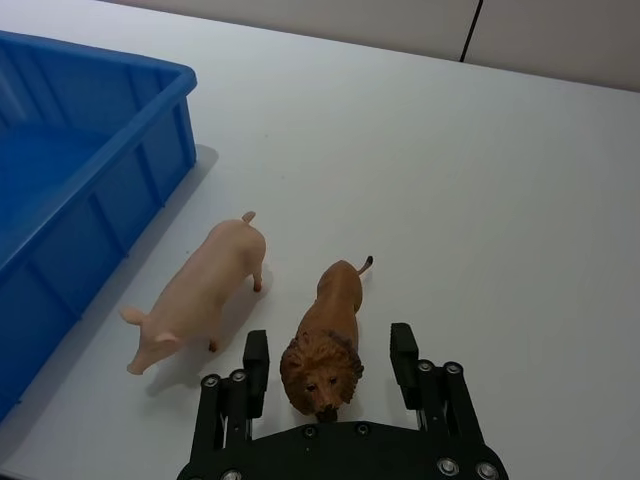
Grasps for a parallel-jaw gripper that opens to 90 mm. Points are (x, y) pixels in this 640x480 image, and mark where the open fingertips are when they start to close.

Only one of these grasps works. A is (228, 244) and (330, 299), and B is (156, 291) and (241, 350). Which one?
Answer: B

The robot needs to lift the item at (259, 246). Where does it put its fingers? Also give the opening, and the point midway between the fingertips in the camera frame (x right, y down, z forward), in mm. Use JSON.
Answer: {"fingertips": [[174, 272], [250, 337]], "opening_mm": 61, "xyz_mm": [-58, 34, 211]}

